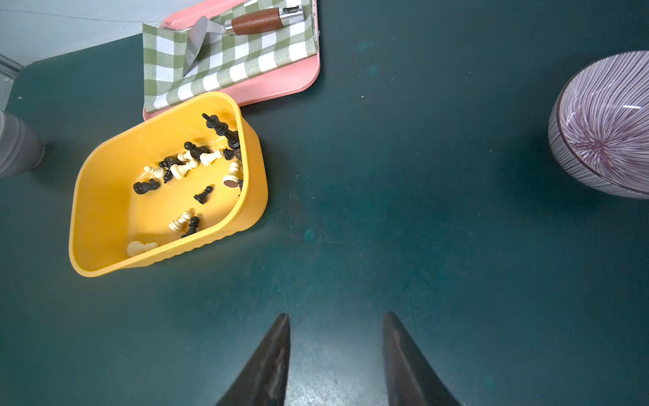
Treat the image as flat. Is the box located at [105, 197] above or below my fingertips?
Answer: above
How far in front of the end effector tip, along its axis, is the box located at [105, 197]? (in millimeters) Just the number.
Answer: 219
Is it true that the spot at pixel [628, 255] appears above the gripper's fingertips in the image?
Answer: yes
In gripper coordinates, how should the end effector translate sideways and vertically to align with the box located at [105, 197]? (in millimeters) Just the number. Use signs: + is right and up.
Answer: -313, -51
